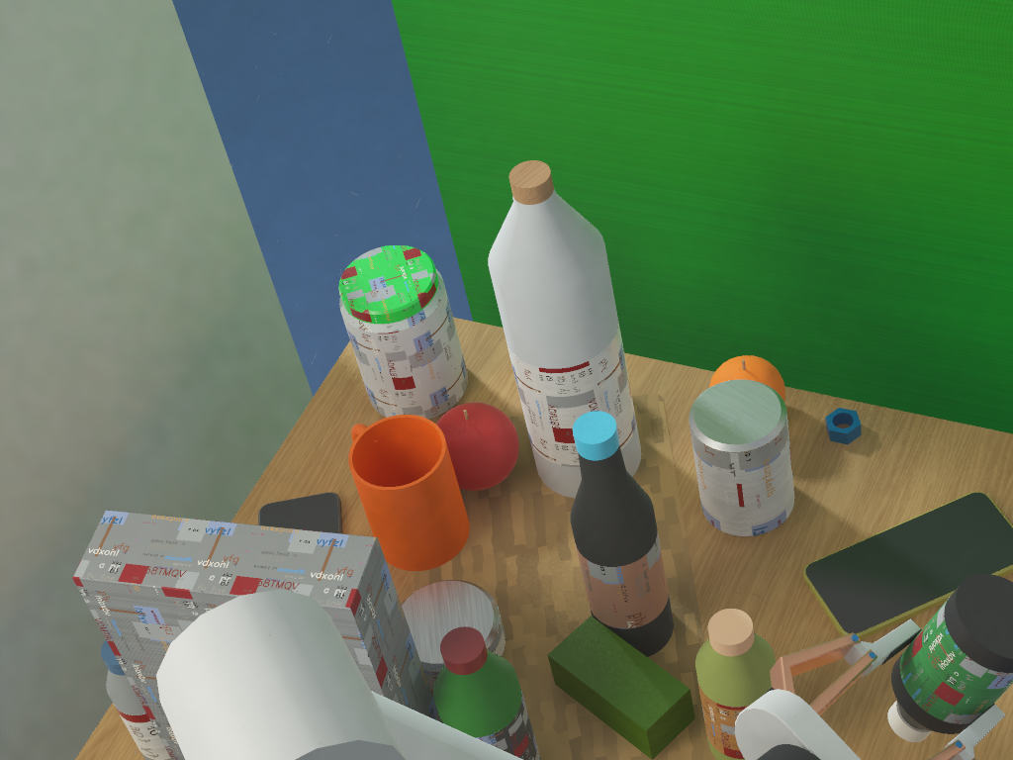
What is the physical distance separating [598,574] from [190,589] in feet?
1.008

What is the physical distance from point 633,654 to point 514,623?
0.122 meters

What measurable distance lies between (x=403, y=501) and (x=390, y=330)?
0.162 meters

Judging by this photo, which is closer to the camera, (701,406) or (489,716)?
(489,716)

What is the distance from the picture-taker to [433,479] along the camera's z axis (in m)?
1.455

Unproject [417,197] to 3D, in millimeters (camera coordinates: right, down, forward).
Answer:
(-143, -295, 3061)

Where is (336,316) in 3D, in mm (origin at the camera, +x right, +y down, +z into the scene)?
(-260, -98, 2901)

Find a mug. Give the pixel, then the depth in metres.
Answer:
(414, 510), 1.464 metres

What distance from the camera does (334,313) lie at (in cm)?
290.7

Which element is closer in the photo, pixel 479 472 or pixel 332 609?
pixel 332 609

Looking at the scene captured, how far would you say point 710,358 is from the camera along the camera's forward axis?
1856 millimetres

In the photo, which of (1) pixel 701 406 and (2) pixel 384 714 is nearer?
(2) pixel 384 714

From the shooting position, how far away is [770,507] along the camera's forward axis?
146.2 centimetres

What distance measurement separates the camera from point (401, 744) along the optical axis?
0.934 meters

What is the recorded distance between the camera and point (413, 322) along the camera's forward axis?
1.546 meters

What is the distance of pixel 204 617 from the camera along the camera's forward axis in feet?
3.079

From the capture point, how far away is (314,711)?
0.893 metres

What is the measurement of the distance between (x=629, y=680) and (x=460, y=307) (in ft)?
5.070
